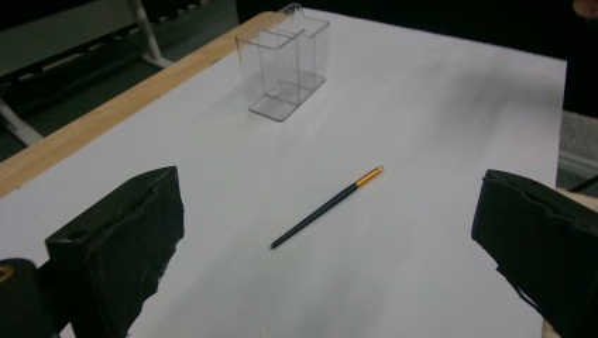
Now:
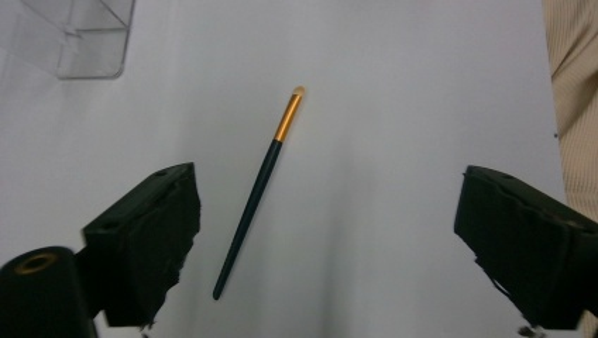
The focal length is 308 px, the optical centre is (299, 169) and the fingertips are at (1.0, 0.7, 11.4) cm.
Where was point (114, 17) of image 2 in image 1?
[297, 97]
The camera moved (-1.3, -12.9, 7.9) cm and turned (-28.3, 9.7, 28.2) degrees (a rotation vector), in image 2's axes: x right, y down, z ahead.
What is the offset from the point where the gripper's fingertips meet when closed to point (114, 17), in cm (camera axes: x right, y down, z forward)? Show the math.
Same point in image 1: (297, 97)
Lens distortion: small
Corrected for the turn = (297, 97) rotated by (28.3, -9.7, -28.2) degrees = (147, -72)
Parallax in y = -72 - 17 = -89 px
Pixels from centre = -72 - 169 = -241 px
Depth = (focal length * move down - pixels from centre * move ahead) / parallax = (308 * (-12.9) - (-241) * 7.9) / (-89) = (-3973.2 - (-1903.9)) / (-89) = -2069.3 / (-89) = 23.3 cm
Right of the camera: about -14.1 cm
Down from the camera: about -11.7 cm
From the fingertips = (right, down, depth) - fingertips = (-14.1, -11.7, 23.3) - (1.0, 0.7, 11.4) = (-15.1, -12.4, 11.9) cm
Is that point where the fingertips would close? no
